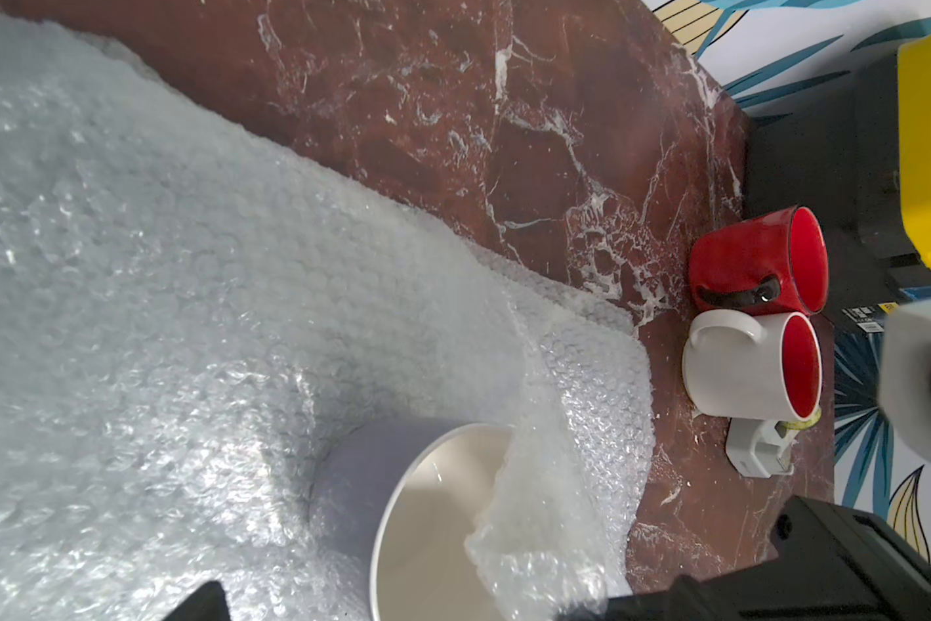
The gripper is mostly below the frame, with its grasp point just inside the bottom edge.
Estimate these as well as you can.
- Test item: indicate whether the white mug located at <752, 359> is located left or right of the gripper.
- Right.
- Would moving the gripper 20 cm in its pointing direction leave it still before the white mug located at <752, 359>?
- Yes.
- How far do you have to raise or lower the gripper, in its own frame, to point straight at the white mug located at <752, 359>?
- Down: 8.3 cm.
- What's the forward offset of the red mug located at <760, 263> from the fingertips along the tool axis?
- 29.3 cm.
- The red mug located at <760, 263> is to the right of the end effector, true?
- Yes.
